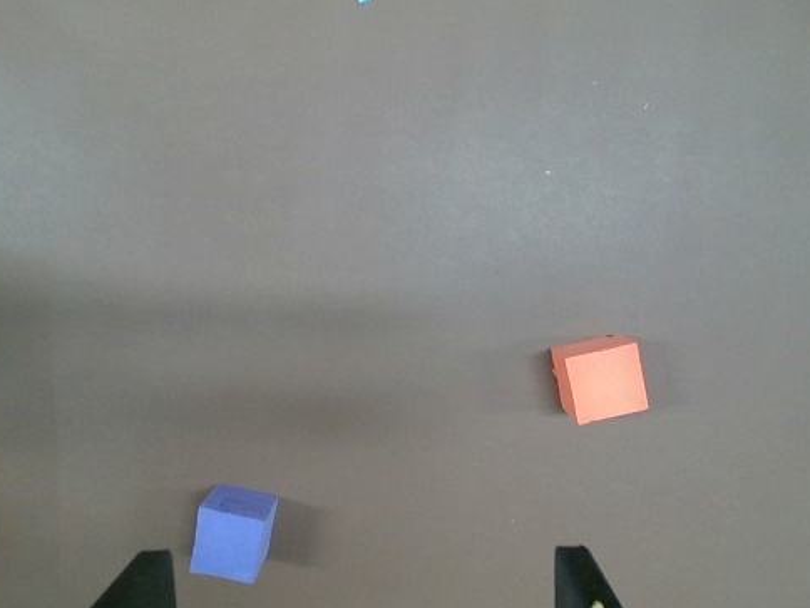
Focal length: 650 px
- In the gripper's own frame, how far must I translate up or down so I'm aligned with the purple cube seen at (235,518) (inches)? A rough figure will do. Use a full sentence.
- In the end effector's frame, the vertical correction needed to align with the purple cube seen at (235,518) is 6 inches down.
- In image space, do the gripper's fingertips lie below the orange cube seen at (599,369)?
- Yes.
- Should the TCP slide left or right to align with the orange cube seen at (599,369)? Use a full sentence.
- The side of the gripper that the orange cube seen at (599,369) is on is the right.
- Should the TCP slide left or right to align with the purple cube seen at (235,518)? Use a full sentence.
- The side of the gripper that the purple cube seen at (235,518) is on is the left.
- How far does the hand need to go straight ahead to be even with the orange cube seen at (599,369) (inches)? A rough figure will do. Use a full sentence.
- For the fingertips to be even with the orange cube seen at (599,369), the arm must advance 15 inches.
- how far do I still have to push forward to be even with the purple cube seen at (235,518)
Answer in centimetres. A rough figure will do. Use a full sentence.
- To be level with the purple cube seen at (235,518), the gripper must still advance 39 centimetres.
